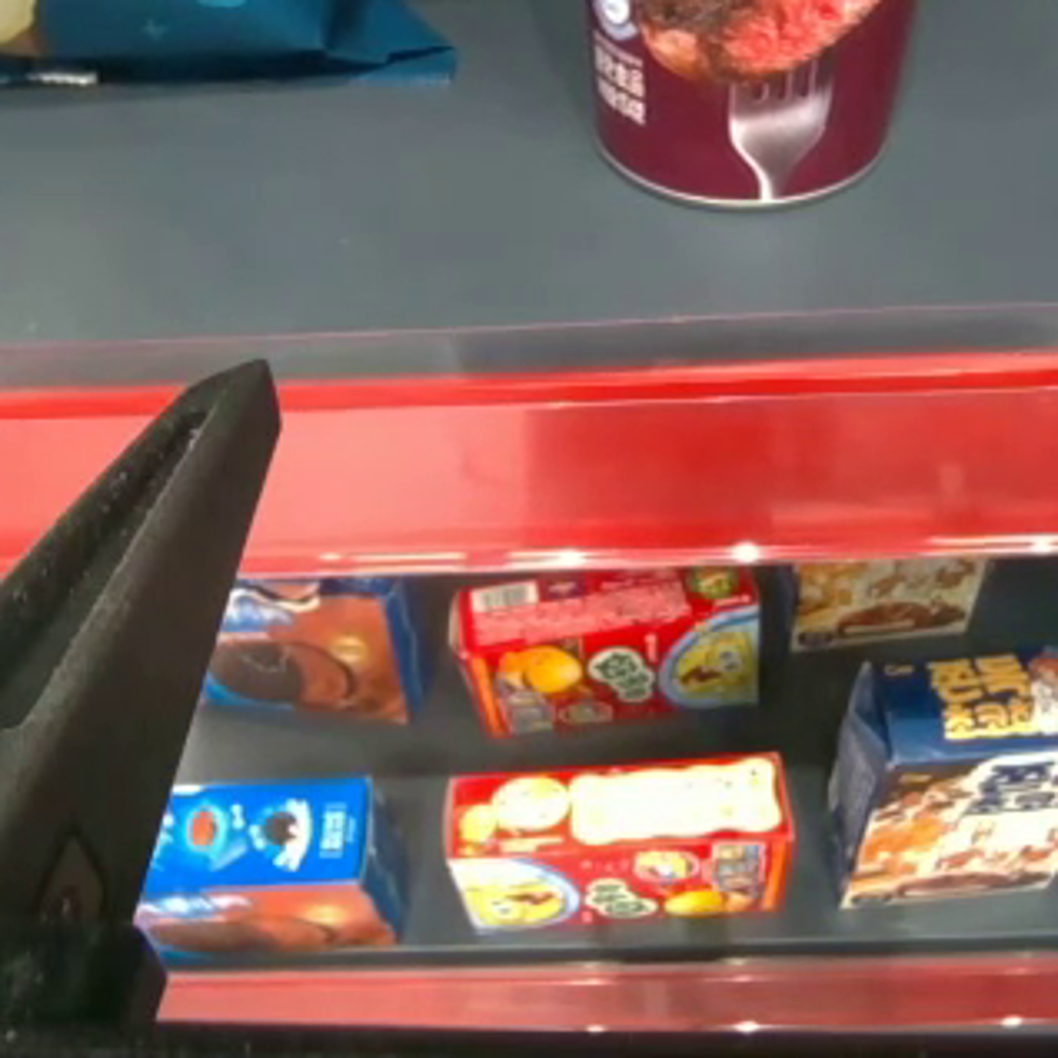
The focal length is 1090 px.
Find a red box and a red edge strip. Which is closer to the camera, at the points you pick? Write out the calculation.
Red box: pixel (653, 840), depth ≈ 44.9 cm
Red edge strip: pixel (903, 454), depth ≈ 20.5 cm
Comparison: 20.5 < 44.9
Closer to the camera: red edge strip
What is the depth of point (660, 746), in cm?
54.7
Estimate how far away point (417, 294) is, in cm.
20.8
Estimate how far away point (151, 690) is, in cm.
9.2
